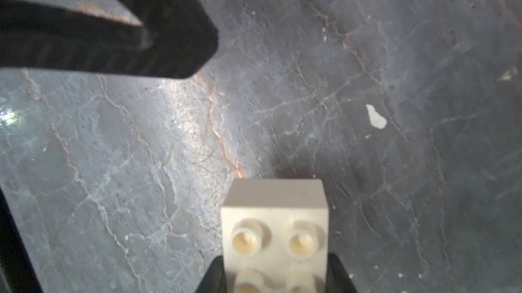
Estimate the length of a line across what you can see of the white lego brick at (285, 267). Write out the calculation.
Actual size ≈ 3.0 cm
Edge pixels: (224, 267), (326, 267)
Size in the image = 326 - 224 = 102 px
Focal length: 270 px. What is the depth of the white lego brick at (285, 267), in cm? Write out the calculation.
Distance = focal length * actual size / size in the image = 270 * 3.0 / 102 = 7.9 cm
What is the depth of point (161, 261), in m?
0.133
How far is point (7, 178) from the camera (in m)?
0.135
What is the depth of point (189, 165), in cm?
12.5
